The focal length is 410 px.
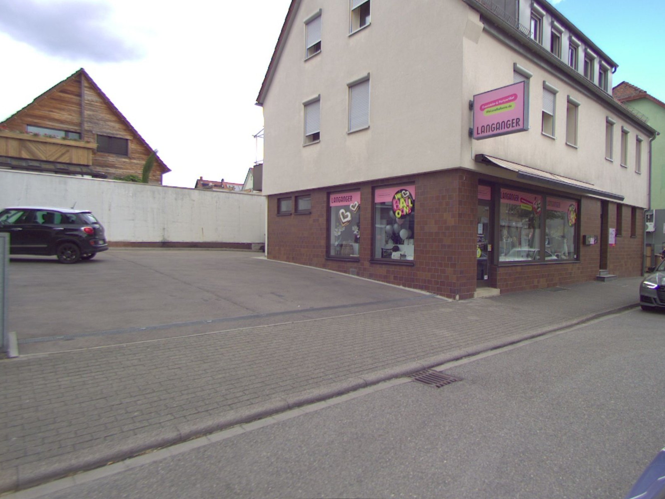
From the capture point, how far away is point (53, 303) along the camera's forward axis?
7.22 meters

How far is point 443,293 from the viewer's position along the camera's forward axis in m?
10.3

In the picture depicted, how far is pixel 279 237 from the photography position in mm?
16280

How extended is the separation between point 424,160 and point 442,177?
2.07 ft

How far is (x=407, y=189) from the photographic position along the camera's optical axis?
444 inches

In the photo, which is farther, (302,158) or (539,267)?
(302,158)

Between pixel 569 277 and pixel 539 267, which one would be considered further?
pixel 569 277

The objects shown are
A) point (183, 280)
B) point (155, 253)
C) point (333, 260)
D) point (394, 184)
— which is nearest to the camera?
point (183, 280)

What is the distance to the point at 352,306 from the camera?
839 cm

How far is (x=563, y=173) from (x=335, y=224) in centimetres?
830

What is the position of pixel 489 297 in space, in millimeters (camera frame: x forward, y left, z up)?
(10274, -3928, -1160)

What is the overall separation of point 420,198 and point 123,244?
14.9 m

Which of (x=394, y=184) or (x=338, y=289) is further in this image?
(x=394, y=184)

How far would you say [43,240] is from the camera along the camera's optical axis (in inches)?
496

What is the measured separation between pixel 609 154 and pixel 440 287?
1139cm

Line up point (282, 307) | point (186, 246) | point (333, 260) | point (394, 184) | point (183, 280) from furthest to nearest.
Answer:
point (186, 246), point (333, 260), point (394, 184), point (183, 280), point (282, 307)

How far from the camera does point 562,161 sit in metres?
13.1

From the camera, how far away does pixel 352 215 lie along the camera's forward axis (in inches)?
606

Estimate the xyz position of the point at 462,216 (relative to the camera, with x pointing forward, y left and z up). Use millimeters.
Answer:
(10001, -3172, 776)

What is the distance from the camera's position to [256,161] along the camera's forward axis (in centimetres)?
1854

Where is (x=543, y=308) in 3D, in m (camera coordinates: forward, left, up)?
(9.15, -4.72, -1.28)

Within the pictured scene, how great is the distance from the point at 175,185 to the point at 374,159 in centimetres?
1292

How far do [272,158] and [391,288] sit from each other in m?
8.21
